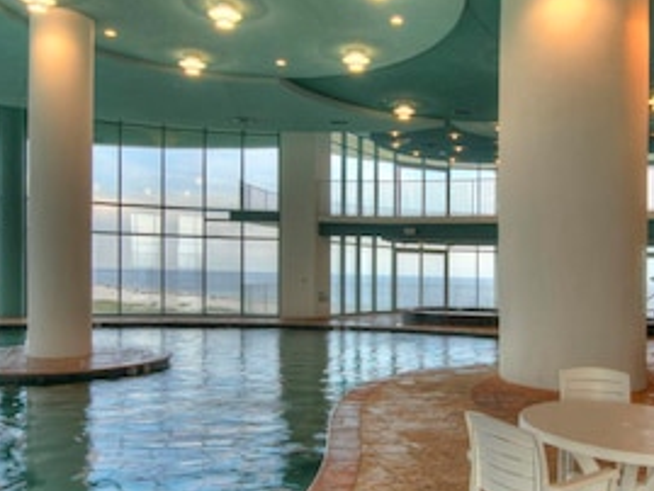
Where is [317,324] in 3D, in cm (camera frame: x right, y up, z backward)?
(-19, -226, -1802)

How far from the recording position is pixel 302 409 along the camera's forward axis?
6996mm

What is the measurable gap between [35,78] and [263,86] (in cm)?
524

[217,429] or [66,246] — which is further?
[66,246]

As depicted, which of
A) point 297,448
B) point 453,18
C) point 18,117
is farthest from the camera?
point 18,117

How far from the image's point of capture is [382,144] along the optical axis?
22278mm

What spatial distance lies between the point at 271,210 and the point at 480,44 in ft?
32.9

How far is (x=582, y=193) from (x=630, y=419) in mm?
4603

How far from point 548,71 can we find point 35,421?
6571 millimetres

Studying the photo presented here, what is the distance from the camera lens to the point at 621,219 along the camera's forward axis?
7152mm

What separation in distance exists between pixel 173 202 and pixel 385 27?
38.7ft

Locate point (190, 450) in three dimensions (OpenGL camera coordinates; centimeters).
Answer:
(-110, -171, -534)

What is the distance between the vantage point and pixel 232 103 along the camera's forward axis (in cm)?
1585

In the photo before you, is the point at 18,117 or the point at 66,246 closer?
the point at 66,246

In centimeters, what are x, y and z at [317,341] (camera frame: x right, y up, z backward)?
(-15, -216, -1427)

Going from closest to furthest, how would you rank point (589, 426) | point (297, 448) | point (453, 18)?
1. point (589, 426)
2. point (297, 448)
3. point (453, 18)

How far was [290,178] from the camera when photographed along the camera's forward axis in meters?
19.7

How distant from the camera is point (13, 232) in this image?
18.3m

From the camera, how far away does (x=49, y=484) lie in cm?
455

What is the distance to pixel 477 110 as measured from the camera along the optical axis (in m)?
15.3

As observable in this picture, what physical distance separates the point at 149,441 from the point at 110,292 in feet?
50.1

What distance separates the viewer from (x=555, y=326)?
7.21 m
